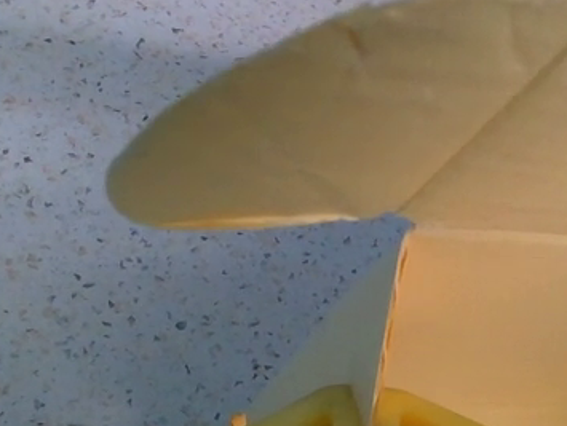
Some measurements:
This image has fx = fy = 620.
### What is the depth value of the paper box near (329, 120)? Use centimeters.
5.9 centimeters

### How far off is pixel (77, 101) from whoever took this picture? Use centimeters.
24.5 centimeters

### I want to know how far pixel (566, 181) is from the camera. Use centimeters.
6.9 centimeters

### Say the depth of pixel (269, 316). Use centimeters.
21.9 centimeters

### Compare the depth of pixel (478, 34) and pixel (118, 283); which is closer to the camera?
pixel (478, 34)

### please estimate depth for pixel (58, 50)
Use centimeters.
25.6 centimeters

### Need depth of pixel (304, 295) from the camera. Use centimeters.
22.6 centimeters

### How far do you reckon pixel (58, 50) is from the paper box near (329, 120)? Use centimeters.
22.5 centimeters

